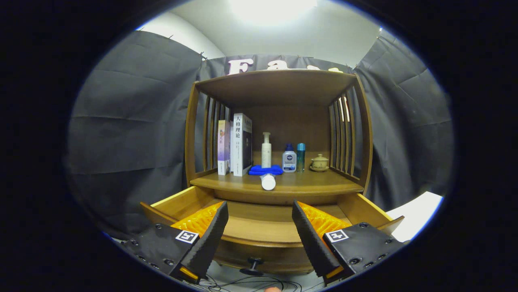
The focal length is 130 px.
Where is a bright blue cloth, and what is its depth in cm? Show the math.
Position in the image: (256, 170)
Opposite edges: (249, 170), (282, 170)
Size in pixels = 282 - 249 = 33 px
Actual size ~ 13.1 cm
Distance from the camera = focal length * actual size / size in pixels = 130 * 13.1 / 33 = 51.6 cm
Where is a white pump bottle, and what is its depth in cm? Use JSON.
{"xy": [267, 146], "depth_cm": 56.8}
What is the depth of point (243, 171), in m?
0.498
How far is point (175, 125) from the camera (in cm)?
81.3
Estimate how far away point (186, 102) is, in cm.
91.9
